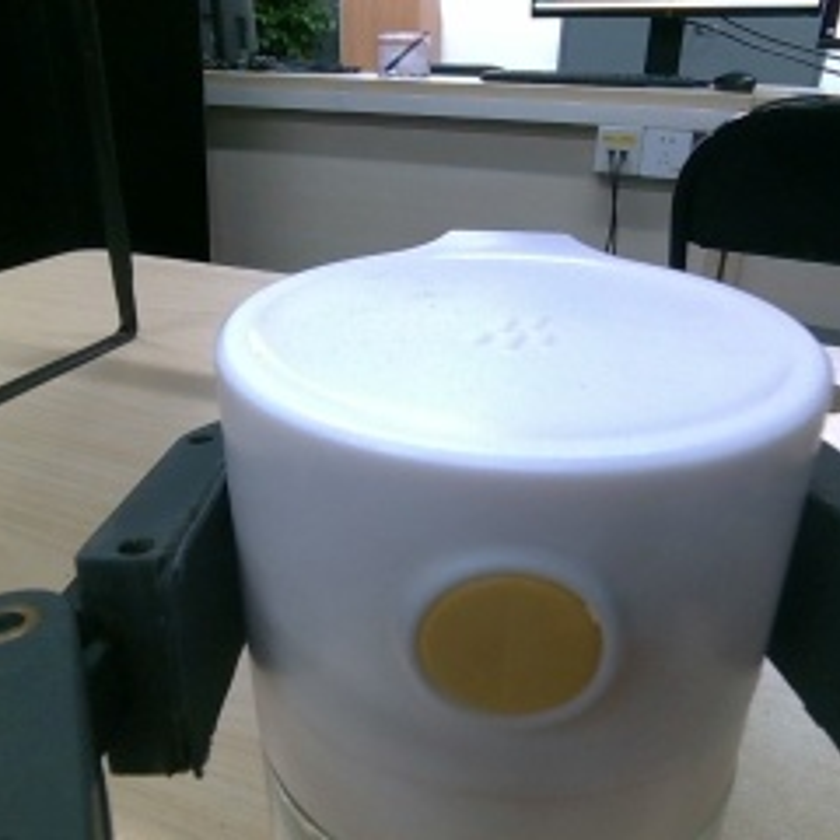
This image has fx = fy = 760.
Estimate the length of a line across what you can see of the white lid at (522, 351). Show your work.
True size ≈ 5.8 cm
Opposite edges: (218, 351), (820, 351)
Size in pixels = 820 - 218 = 602 px
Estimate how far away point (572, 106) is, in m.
1.392
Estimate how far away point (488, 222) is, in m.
1.541
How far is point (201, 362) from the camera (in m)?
0.412
